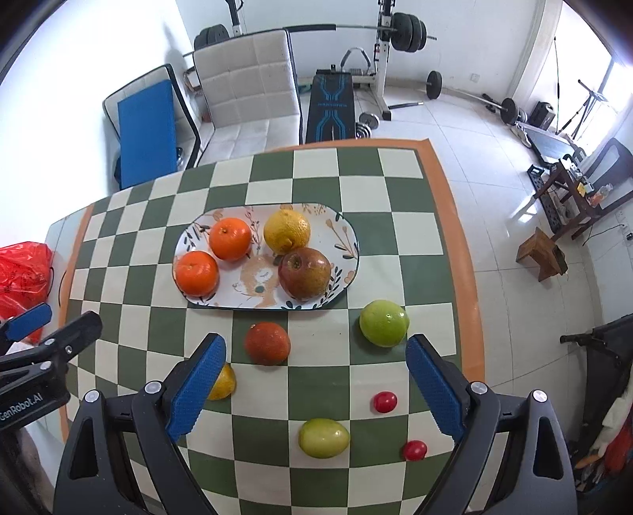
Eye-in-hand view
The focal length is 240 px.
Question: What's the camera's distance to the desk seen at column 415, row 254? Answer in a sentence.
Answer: The picture puts the desk seen at column 415, row 254 at a depth of 33.5 cm.

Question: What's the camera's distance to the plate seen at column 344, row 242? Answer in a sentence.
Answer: The picture puts the plate seen at column 344, row 242 at a depth of 32.8 cm.

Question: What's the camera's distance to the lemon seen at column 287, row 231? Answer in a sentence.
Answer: The picture puts the lemon seen at column 287, row 231 at a depth of 28.9 cm.

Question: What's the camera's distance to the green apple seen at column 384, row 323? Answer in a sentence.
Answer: The picture puts the green apple seen at column 384, row 323 at a depth of 26.4 cm.

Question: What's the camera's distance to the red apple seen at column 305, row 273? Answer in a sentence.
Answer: The picture puts the red apple seen at column 305, row 273 at a depth of 27.1 cm.

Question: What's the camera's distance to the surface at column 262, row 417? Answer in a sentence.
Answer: The picture puts the surface at column 262, row 417 at a depth of 27.1 cm.

